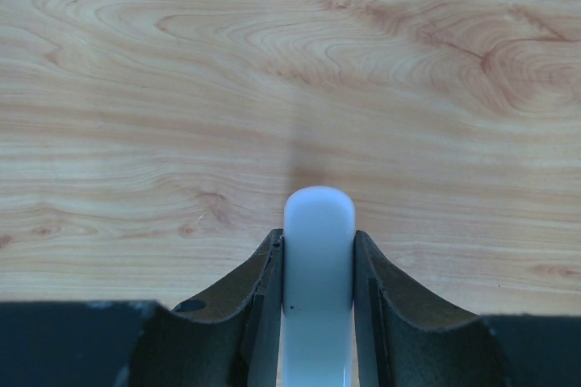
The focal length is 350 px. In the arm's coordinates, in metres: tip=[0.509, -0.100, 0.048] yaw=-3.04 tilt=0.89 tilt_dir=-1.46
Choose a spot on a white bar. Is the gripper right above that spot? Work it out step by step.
White bar: at (318, 266)
Going straight down, the gripper lands at: (320, 237)
Gap right in the picture ≈ 0.000 m
Gap up in the picture ≈ -0.008 m
Picture right, in the arm's axes = (cos(yaw), sin(yaw)) = (cos(-3.04), sin(-3.04)) = (-0.995, -0.101)
Picture up, in the arm's axes = (-sin(yaw), cos(yaw)) = (0.101, -0.995)
Move = gap right * picture right + gap up * picture up = 0.000 * (-0.995, -0.101) + (-0.008) * (0.101, -0.995) = (-0.001, 0.008) m
New position = tip + move = (0.509, -0.100) + (-0.001, 0.008) = (0.508, -0.092) m
Length of the move = sqrt((-0.001)^2 + 0.008^2) = 0.008 m
Lined up (within 0.02 m)? 0.008 < 0.02, so yes
